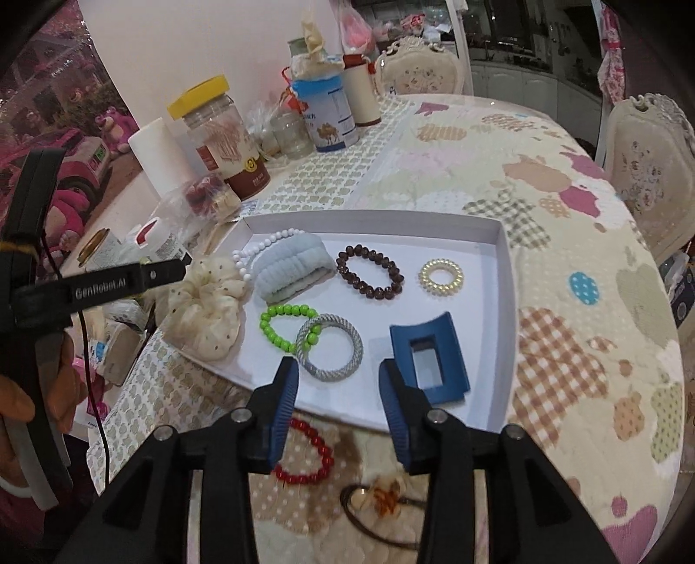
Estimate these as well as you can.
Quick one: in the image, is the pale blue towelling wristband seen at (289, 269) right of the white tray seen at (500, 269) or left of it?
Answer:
left
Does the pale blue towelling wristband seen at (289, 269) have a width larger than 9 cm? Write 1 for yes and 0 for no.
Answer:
0
